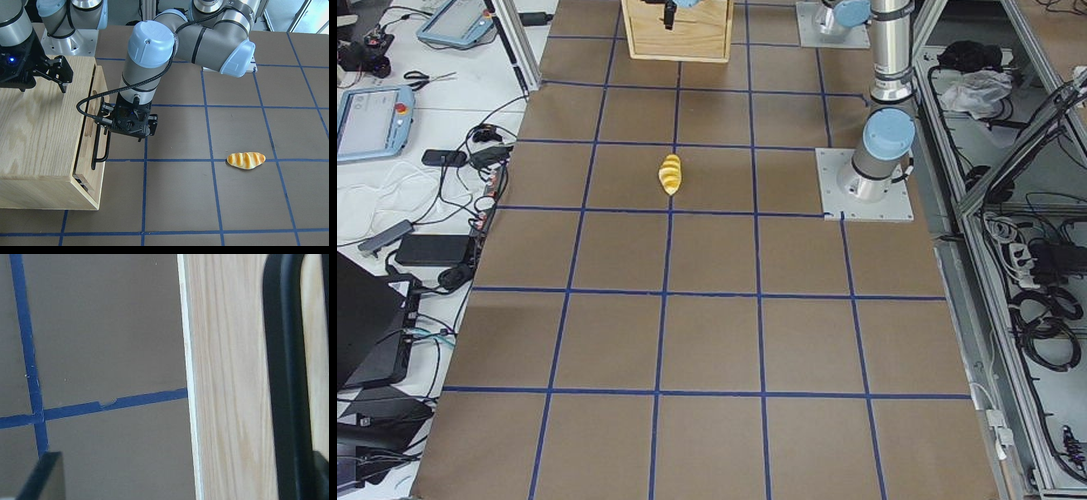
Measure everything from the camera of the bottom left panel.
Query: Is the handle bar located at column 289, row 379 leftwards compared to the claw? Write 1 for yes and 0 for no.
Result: 0
